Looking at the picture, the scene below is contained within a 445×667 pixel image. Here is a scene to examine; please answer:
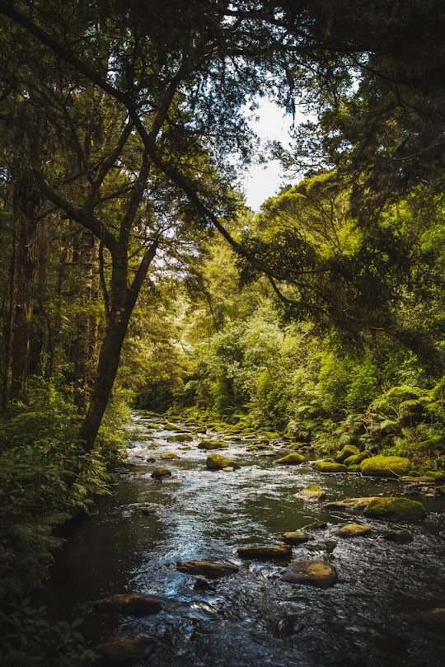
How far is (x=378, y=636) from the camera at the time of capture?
4008 millimetres

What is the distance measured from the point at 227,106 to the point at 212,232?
6.21 feet

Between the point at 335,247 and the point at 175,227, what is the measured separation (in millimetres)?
4039

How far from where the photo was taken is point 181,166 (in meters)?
6.23

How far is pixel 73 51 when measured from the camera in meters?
5.08

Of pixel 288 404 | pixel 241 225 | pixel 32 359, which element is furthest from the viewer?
pixel 288 404

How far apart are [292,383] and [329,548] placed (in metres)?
15.0

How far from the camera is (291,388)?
68.3 feet

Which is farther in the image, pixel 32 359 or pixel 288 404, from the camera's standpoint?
pixel 288 404

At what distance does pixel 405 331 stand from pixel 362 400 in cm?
950

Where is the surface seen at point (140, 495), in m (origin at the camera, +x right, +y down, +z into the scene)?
(-1.92, 3.79, 9.33)

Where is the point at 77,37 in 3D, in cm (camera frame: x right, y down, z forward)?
(-184, -375, 506)

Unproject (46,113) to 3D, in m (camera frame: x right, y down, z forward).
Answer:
(-2.31, -2.88, 5.23)

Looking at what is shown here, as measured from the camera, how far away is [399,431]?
12922 mm

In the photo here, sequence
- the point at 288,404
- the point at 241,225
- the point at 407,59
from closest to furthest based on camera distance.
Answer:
the point at 407,59 < the point at 241,225 < the point at 288,404

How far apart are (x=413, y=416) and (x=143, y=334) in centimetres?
995

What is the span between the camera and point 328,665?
3541 mm

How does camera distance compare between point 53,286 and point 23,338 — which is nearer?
point 23,338

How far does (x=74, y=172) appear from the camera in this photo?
741cm

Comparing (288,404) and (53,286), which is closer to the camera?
(53,286)

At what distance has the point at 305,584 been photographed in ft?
16.8

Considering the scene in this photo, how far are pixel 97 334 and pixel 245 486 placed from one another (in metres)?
7.35

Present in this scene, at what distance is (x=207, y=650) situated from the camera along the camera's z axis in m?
3.79
